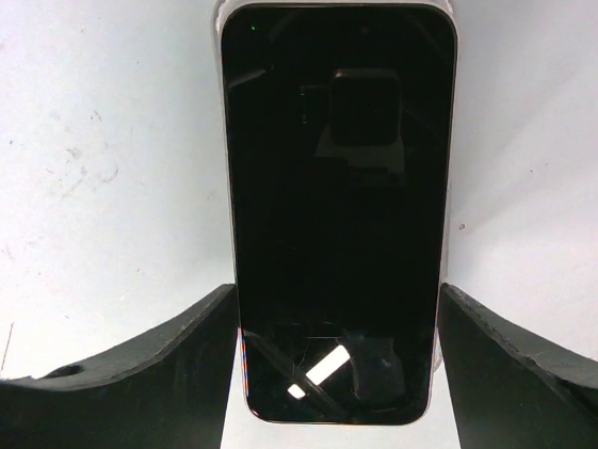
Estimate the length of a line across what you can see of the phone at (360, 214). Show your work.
Physical size ≈ 7.2 cm
Endpoints: (232, 214), (445, 214)
Apparent size = 445 − 232 = 213 px
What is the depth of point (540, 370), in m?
0.07
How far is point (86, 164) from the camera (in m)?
0.15
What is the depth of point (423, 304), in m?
0.15
